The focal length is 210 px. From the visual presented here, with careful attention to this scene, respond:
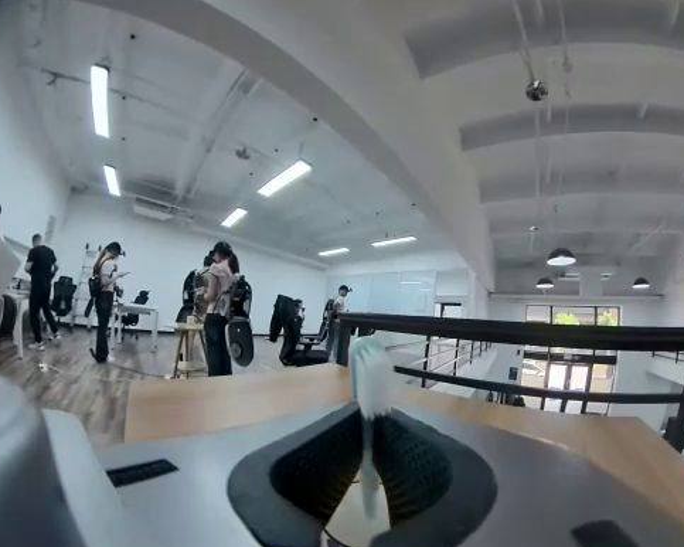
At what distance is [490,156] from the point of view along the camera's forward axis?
3039 mm

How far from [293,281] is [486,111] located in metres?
6.783

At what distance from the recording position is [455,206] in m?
2.593

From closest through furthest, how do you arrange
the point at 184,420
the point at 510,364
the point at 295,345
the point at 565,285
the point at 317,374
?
the point at 184,420
the point at 317,374
the point at 295,345
the point at 565,285
the point at 510,364

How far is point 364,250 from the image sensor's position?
23.308ft

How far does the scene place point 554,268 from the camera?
183.10 inches

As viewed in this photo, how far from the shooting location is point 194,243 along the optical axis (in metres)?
5.561

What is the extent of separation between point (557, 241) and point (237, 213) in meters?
8.155

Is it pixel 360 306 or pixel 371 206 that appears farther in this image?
pixel 360 306

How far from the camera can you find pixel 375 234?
21.861ft

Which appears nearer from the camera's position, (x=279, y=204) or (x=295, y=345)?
(x=295, y=345)

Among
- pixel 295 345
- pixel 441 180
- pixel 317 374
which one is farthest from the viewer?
pixel 295 345

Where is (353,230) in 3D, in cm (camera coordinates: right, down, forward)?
(35.3, -139.7, 689.0)

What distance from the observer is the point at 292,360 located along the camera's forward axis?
2546 millimetres

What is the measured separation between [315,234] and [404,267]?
3.126 metres

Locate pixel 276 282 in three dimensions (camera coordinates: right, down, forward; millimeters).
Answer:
(-2183, 289, 7113)

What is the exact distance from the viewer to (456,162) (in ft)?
9.237

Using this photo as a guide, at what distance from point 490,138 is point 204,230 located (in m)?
6.698

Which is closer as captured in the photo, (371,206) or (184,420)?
(184,420)

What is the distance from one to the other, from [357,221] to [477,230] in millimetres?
3463

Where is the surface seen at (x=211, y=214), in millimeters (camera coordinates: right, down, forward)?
(-3640, -1680, 5590)

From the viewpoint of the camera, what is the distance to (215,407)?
43.0 centimetres

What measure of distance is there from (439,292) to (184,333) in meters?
5.905
